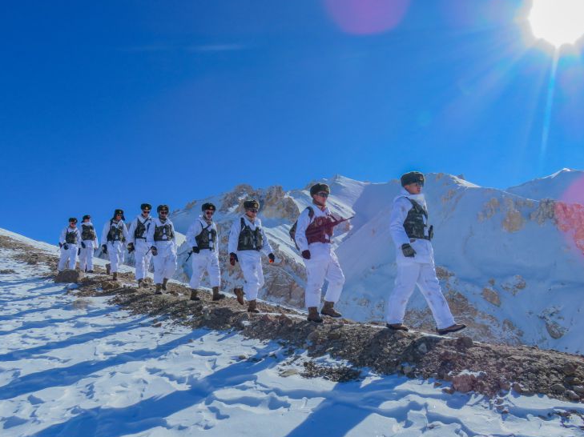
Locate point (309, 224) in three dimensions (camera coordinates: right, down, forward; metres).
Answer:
(0.28, 0.10, 6.34)

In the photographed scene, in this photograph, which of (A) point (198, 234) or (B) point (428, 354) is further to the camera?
(A) point (198, 234)

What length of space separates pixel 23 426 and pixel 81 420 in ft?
1.41

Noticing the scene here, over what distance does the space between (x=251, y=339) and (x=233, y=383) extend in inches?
67.1

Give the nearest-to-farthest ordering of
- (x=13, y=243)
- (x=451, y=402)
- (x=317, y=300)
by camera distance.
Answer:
(x=451, y=402), (x=317, y=300), (x=13, y=243)

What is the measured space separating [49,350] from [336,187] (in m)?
69.4

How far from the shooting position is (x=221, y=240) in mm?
48056

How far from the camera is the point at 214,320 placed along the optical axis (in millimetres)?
6726

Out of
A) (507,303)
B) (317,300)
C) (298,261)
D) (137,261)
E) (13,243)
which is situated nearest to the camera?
(317,300)

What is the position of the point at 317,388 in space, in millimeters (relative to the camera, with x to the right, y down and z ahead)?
(246, 1646, 3804)

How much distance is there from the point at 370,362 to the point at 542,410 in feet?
5.39

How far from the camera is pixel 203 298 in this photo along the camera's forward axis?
9.29m

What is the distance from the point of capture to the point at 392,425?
119 inches

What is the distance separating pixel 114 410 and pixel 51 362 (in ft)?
6.52

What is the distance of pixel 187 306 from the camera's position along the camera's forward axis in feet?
26.0

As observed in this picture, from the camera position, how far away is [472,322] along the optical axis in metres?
27.5

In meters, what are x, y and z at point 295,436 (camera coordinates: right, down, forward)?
(0.02, 1.62, 2.91)

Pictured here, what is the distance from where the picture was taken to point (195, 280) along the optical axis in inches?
354

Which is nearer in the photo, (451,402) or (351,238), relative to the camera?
(451,402)

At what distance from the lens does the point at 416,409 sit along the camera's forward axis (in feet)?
10.6

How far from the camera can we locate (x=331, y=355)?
4.70 meters

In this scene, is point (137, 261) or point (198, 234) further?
point (137, 261)

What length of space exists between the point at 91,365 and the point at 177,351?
106cm
